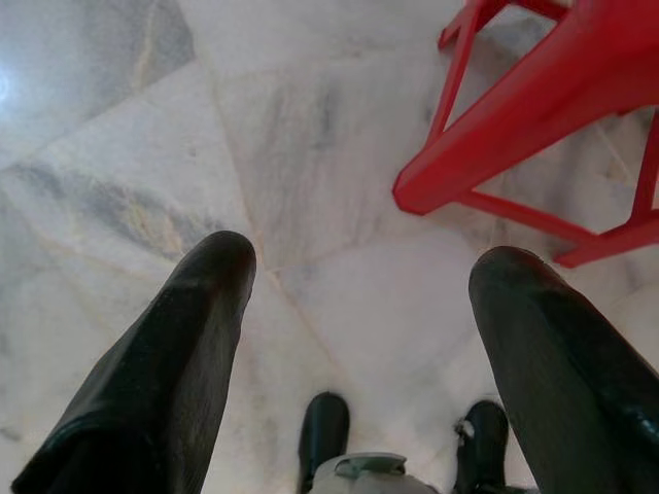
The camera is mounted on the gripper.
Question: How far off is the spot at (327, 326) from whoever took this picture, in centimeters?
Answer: It's about 64.5 centimeters away.

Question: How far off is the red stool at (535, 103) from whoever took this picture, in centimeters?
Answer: It's about 36.3 centimeters away.

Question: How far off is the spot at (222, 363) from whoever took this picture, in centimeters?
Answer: It's about 7.9 centimeters away.

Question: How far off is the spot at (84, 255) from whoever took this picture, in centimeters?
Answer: It's about 62.4 centimeters away.

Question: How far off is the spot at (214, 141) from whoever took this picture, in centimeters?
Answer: It's about 66.2 centimeters away.

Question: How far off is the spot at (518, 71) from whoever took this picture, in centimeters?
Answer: It's about 38.2 centimeters away.

